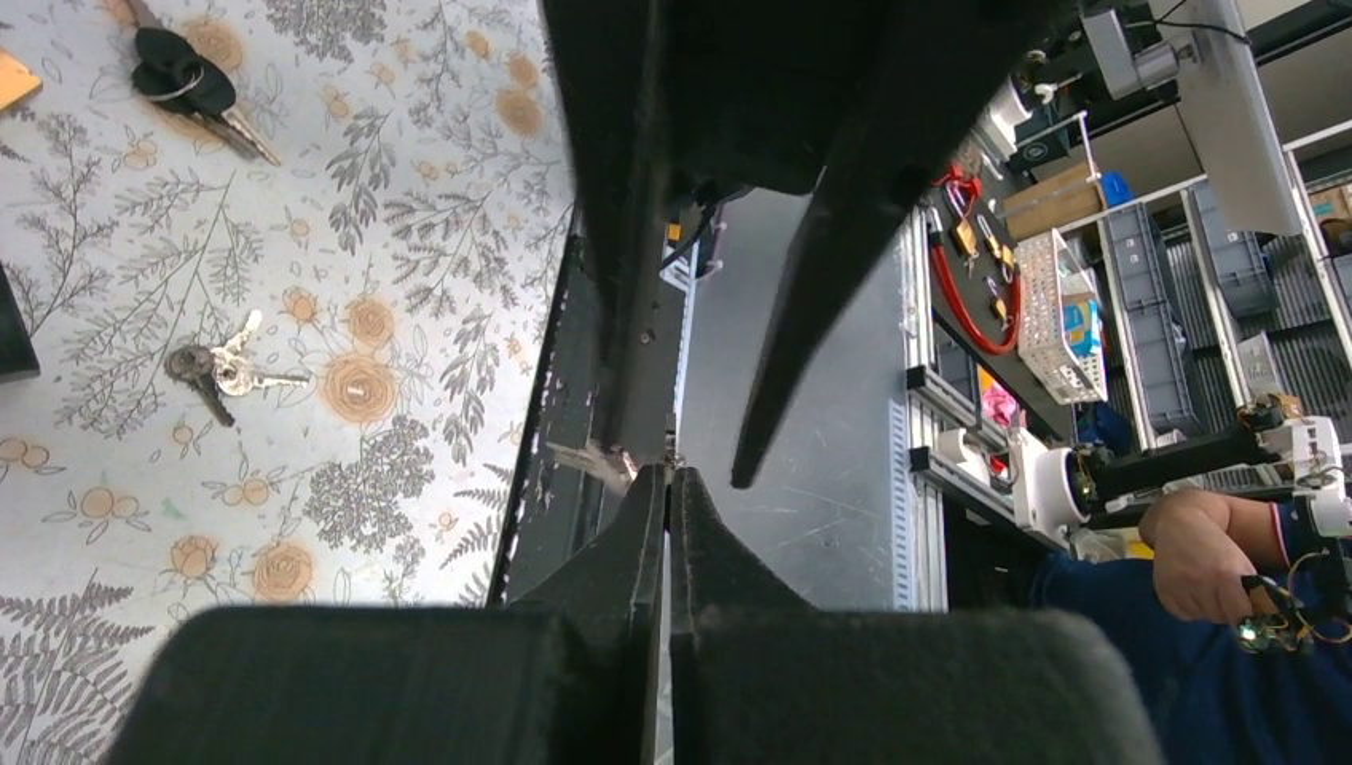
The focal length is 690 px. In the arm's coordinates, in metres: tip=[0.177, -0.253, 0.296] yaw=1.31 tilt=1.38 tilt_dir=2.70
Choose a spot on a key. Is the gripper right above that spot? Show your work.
Key: pixel (190, 365)
Going straight down, the gripper lands at: (285, 600)
Offset right in the image ≈ -0.069 m
Offset up in the image ≈ 0.103 m
Image right, in the arm's axes = (cos(yaw), sin(yaw)) = (cos(1.31), sin(1.31)) = (0.258, 0.966)
Image up, in the arm's axes = (-sin(yaw), cos(yaw)) = (-0.966, 0.258)
Move = offset right × image right + offset up × image up = -0.069 × (0.258, 0.966) + 0.103 × (-0.966, 0.258) = (-0.117, -0.040) m
New position = tip + move = (0.177, -0.253) + (-0.117, -0.040) = (0.060, -0.293) m
Distance to move = √((-0.117)² + (-0.040)²) = 0.124 m
Lined up (within 0.02 m)? 0.124 ≥ 0.02, so no
